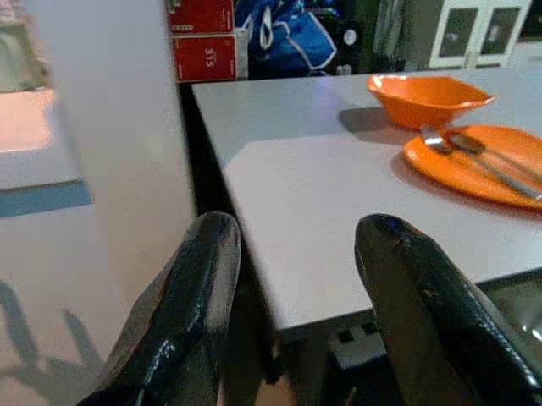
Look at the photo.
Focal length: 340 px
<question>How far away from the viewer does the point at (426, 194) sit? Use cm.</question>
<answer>37.9 cm</answer>
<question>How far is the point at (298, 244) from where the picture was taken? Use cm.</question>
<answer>30.7 cm</answer>
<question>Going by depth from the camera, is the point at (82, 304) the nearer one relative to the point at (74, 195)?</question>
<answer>nope</answer>
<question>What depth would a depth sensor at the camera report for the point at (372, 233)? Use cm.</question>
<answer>9.4 cm</answer>
